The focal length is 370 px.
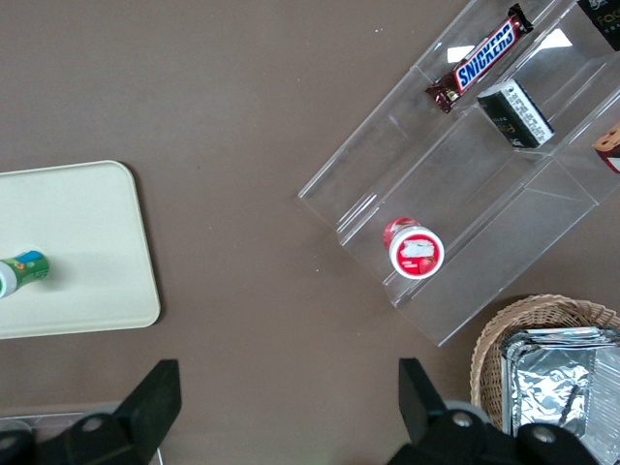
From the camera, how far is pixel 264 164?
1.787 feet

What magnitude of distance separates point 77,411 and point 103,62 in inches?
22.94

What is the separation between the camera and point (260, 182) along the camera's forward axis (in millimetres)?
551

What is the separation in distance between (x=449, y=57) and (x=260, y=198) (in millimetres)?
326

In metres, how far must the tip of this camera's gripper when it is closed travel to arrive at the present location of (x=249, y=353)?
0.488

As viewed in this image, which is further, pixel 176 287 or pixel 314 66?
pixel 176 287

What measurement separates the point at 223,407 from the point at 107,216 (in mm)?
369

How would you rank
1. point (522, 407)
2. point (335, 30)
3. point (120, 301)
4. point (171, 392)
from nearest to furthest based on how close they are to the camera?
point (171, 392) → point (335, 30) → point (522, 407) → point (120, 301)

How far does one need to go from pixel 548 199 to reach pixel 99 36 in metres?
0.614

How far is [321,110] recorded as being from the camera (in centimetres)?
52.5

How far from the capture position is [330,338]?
0.599m

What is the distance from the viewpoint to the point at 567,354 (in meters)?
0.525

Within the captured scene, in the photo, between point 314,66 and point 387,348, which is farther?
point 387,348

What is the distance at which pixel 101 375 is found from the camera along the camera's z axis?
63.4 cm

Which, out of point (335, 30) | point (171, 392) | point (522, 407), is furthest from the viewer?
point (522, 407)

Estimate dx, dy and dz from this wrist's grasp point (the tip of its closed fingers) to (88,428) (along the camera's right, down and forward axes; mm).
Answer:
(-47, -4, -61)

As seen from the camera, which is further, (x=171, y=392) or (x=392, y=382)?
(x=392, y=382)

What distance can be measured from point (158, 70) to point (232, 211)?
0.734ft

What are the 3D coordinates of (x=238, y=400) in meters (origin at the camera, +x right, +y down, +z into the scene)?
(-0.129, 0.285, 0.631)

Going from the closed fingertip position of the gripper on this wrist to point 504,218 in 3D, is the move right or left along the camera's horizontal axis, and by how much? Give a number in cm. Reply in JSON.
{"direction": "right", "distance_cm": 21.3}

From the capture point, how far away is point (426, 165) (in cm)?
45.1

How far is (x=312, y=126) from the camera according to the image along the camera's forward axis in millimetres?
530

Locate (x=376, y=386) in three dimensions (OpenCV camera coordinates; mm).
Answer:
(102, 252, 613)

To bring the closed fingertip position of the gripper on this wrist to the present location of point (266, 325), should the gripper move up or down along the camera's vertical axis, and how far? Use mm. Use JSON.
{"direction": "down", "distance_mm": 94}

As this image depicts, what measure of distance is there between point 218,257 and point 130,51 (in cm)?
31.8

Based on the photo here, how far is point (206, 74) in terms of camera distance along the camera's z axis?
20.55 inches

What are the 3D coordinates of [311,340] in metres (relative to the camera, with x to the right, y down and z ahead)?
(-0.005, 0.173, 0.601)
